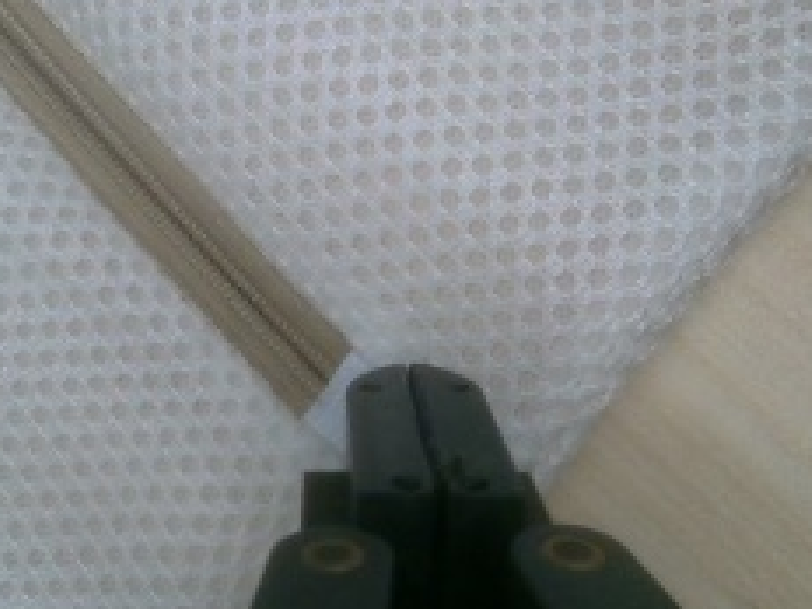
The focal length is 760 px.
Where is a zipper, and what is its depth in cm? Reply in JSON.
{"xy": [124, 173], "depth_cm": 12.3}
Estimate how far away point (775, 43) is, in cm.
10.3
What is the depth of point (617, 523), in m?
0.106
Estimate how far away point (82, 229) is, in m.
0.121
